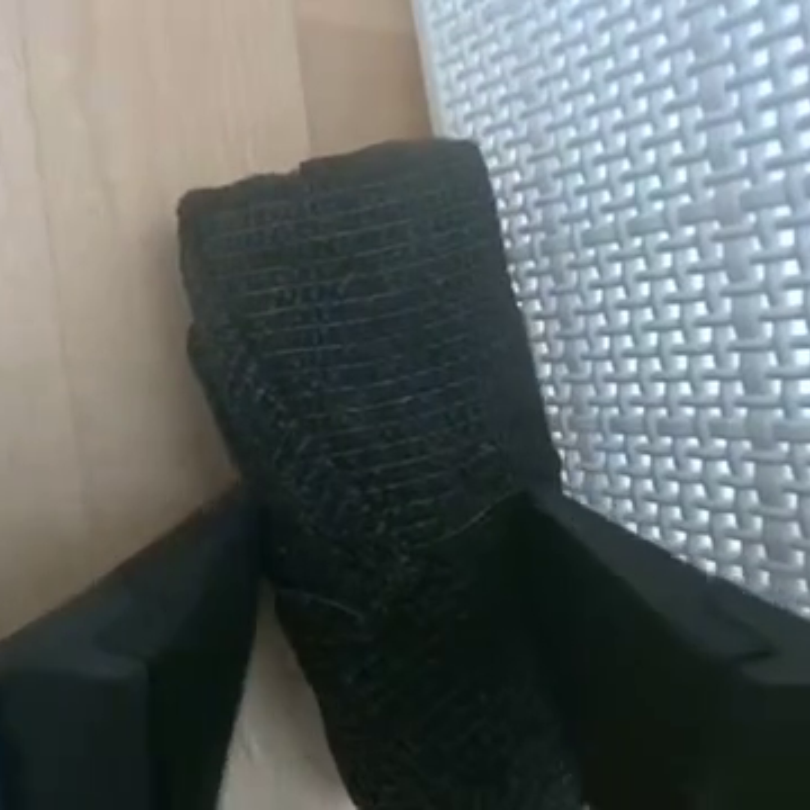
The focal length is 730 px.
distance gripper fingertips→the black cylinder at 356,428?
(A) 1.4 inches (B) 0.9 inches
(B)
